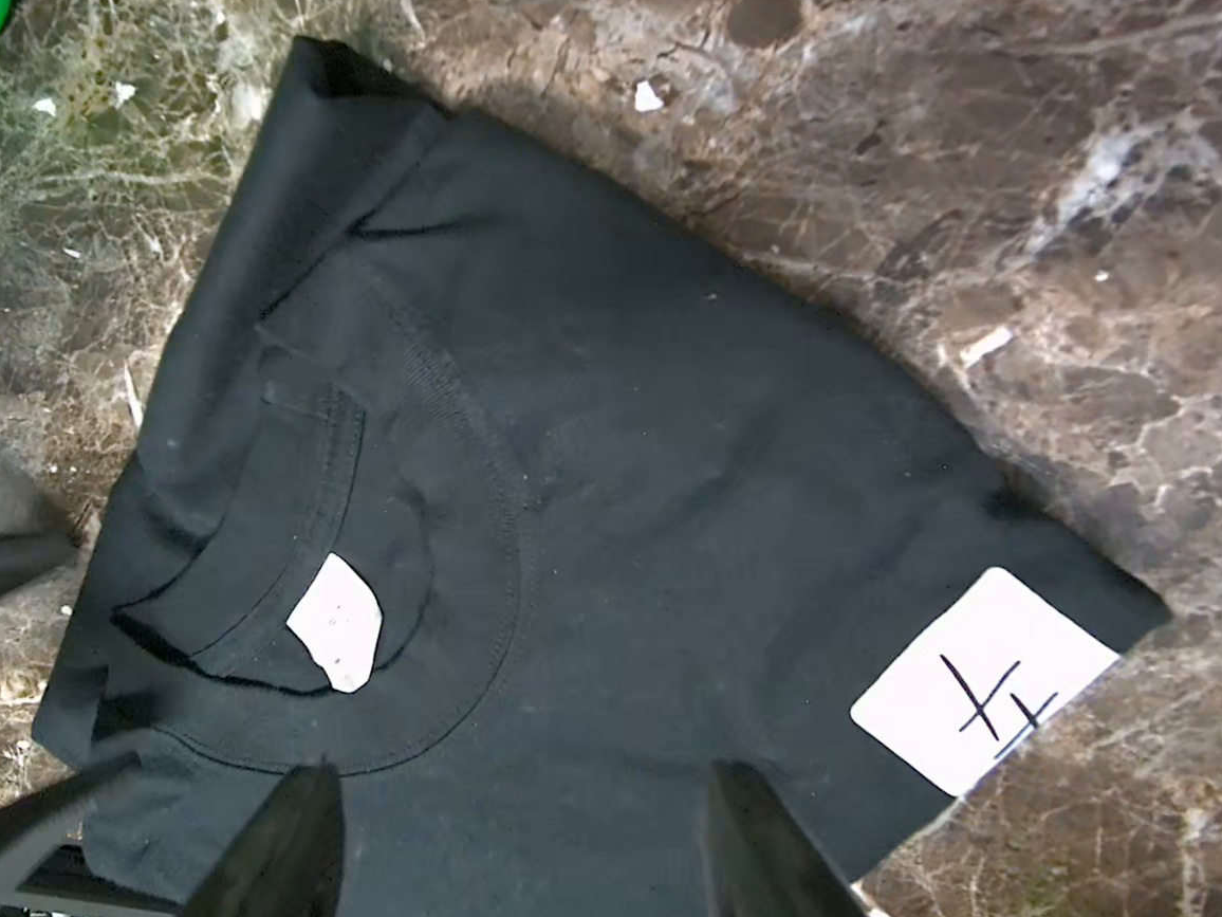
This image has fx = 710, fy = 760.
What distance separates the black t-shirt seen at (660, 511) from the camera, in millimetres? Around 183 mm.
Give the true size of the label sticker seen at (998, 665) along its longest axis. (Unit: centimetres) Around 4.9 cm.
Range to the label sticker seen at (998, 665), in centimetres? Around 16.6 cm.
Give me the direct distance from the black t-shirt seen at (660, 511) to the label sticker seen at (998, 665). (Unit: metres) Around 0.083 m.
